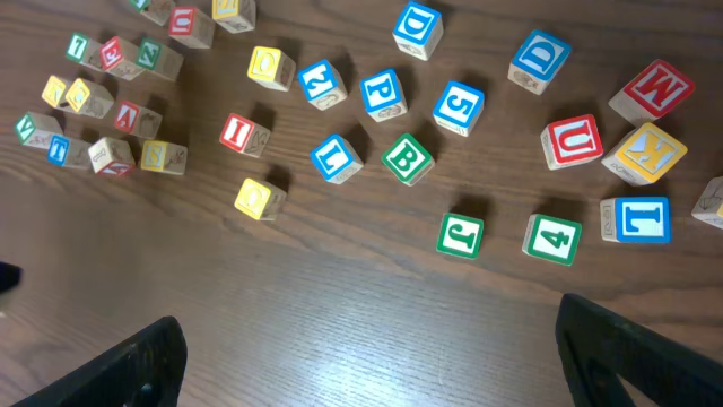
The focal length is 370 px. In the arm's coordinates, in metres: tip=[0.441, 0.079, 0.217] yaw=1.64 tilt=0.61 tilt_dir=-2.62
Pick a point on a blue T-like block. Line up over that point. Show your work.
Blue T-like block: pixel (635, 221)
Where the gripper would land: (437, 272)
Gap right in the image ≈ 0.133 m
Gap up in the image ≈ 0.039 m
Image right, in the arm's axes = (cos(yaw), sin(yaw)) = (cos(1.64), sin(1.64)) = (-0.069, 0.998)
Image up, in the arm's axes = (-sin(yaw), cos(yaw)) = (-0.998, -0.069)
Move = gap right * image right + gap up * image up = 0.133 * (-0.069, 0.998) + 0.039 * (-0.998, -0.069) = (-0.048, 0.130) m
Goal = tip + move = (0.441, 0.079) + (-0.048, 0.130) = (0.393, 0.209) m
Length of the move = sqrt((-0.048)^2 + 0.130^2) = 0.139 m
Lined up before the move (within 0.02 m)? 0.139 >= 0.02, so no
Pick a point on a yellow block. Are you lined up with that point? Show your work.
Yellow block: pixel (269, 68)
Where the gripper would land: (437, 272)
Gap right in the image ≈ -0.144 m
Gap up in the image ≈ 0.181 m
Image right, in the arm's axes = (cos(yaw), sin(yaw)) = (cos(1.64), sin(1.64)) = (-0.069, 0.998)
Image up, in the arm's axes = (-sin(yaw), cos(yaw)) = (-0.998, -0.069)
Move = gap right * image right + gap up * image up = -0.144 * (-0.069, 0.998) + 0.181 * (-0.998, -0.069) = (-0.171, -0.156) m
Goal = tip + move = (0.441, 0.079) + (-0.171, -0.156) = (0.270, -0.077) m
Length of the move = sqrt((-0.171)^2 + (-0.156)^2) = 0.231 m
Lined up (within 0.02 m)? 0.231 >= 0.02, so no
